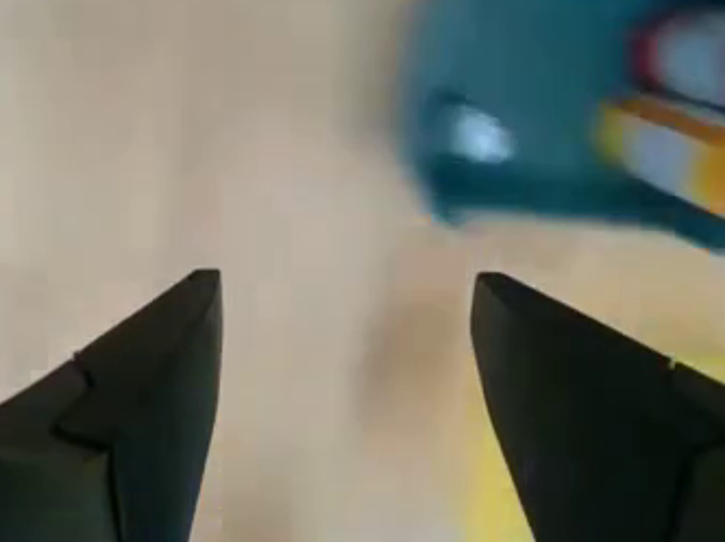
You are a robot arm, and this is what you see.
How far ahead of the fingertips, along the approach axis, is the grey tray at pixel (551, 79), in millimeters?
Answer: 194 mm
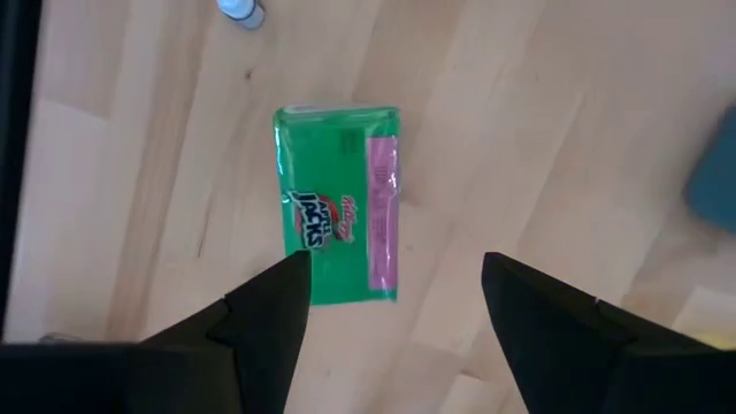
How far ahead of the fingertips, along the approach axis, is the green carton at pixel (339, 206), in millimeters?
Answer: 22 mm
